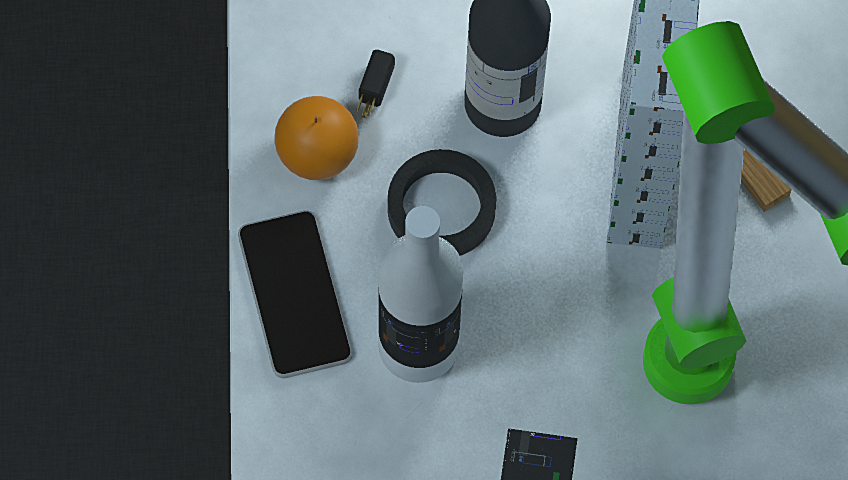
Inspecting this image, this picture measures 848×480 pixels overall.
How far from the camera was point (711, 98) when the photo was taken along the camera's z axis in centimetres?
250.5

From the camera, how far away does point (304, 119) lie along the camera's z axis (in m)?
3.152

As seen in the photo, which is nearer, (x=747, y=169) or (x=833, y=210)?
(x=833, y=210)

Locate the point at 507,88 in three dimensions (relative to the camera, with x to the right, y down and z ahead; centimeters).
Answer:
(7.9, -14.3, 312.6)

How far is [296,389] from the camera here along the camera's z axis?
3126 millimetres

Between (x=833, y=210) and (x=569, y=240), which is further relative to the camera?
(x=569, y=240)

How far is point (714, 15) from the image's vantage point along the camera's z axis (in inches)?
129.23

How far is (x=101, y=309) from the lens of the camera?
4093 millimetres

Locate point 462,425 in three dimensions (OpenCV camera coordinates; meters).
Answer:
(0.036, 0.174, 3.114)

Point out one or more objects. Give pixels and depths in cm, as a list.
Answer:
- plug (375,80): 321.7 cm
- box (648,125): 293.1 cm

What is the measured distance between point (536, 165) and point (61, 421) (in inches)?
40.53

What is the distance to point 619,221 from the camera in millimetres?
3135

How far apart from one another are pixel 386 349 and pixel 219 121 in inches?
45.39

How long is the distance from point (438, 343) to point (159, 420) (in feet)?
3.466

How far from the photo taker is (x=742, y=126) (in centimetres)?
253.8

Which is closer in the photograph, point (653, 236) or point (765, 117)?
point (765, 117)

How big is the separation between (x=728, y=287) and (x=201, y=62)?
1437 mm

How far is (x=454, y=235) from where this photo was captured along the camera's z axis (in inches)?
124.49
